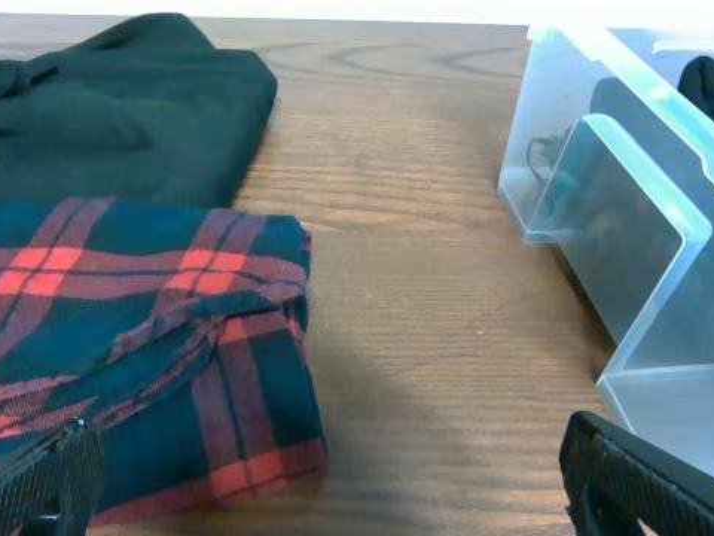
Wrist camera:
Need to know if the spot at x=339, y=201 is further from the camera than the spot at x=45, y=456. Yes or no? yes
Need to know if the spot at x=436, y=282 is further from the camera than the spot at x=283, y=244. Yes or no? yes
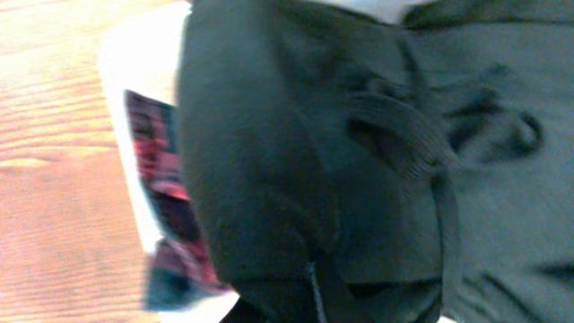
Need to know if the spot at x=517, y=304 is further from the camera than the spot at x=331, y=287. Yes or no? yes
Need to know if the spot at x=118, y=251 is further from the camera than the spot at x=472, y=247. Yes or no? yes
